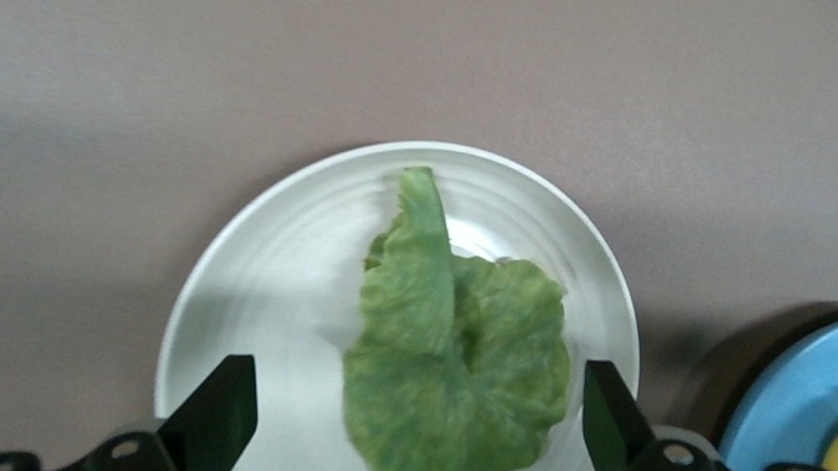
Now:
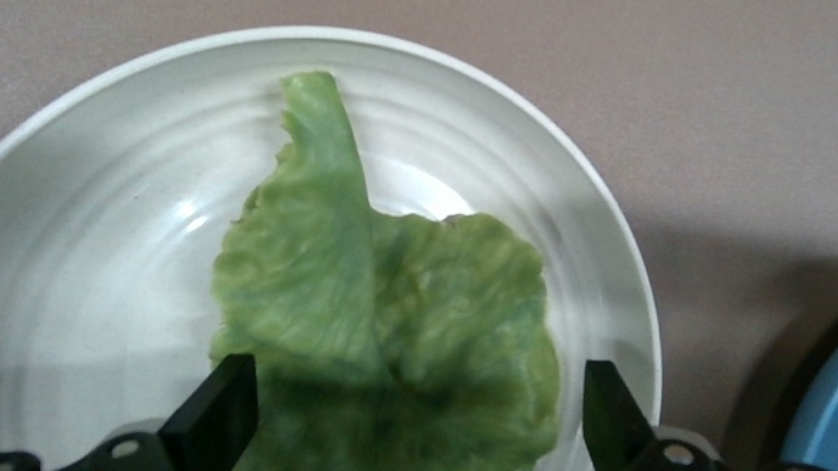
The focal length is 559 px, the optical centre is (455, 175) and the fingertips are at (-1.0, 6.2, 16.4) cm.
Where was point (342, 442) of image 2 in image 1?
[426, 406]
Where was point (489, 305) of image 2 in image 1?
[525, 320]
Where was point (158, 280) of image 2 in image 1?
[312, 294]
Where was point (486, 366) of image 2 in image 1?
[521, 361]
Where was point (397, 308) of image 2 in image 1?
[464, 319]
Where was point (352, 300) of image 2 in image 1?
[440, 317]
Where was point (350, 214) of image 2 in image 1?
[439, 261]
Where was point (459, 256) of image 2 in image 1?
[507, 287]
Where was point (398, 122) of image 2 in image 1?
[471, 195]
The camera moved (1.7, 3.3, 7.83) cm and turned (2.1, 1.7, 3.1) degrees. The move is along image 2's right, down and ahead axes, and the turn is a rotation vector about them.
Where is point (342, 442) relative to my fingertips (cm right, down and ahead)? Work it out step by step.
In image 1: (426, 406)
Lens distortion: small
Without the rotation = (426, 406) rotated by (-2.1, -1.7, -3.1) degrees = (422, 432)
Parallax in x = 422 − 342 = 80 px
Pixels from centre = 422 − 455 = -33 px
Depth = (focal length × move right − pixels from centre × move ahead) ÷ parallax = (559 × 1.7 − (-33) × 7.83) ÷ 80 = (950.3 − (-258.39)) ÷ 80 = 1208.69 ÷ 80 = 15.1 cm
Right of the camera = (x − centre x) × depth ÷ focal length = (342 − 455) × 15.1 ÷ 559 = -3.1 cm
Down from the camera = (y − centre y) × depth ÷ focal length = (442 − 175) × 15.1 ÷ 559 = 7.2 cm
Offset = (right, down, depth) − fingertips = (-3.1, 7.2, 15.1) − (-1.0, 6.2, 16.4) = (-2.1, 1.0, -1.3) cm
If I closed now, would that point be between the fingertips? maybe
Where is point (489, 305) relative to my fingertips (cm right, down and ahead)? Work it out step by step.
In image 1: (525, 320)
Lens distortion: small
Without the rotation = (525, 320) rotated by (-2.1, -1.7, -3.1) degrees = (517, 338)
Parallax in y = 338 − 305 = 33 px
Pixels from centre = 338 − 175 = 163 px
Depth = (focal length × move down − pixels from centre × move ahead) ÷ parallax = (559 × 3.3 − 163 × 7.83) ÷ 33 = (1844.7 − 1276.29) ÷ 33 = 568.41 ÷ 33 = 17.2 cm
Right of the camera = (x − centre x) × depth ÷ focal length = (489 − 455) × 17.2 ÷ 559 = 1.0 cm
Down from the camera = (y − centre y) × depth ÷ focal length = (305 − 175) × 17.2 ÷ 559 = 4.0 cm
Offset = (right, down, depth) − fingertips = (1.0, 4.0, 17.2) − (-1.0, 6.2, 16.4) = (2.0, -2.2, 0.8) cm
If I closed now, would that point be between the fingertips? no
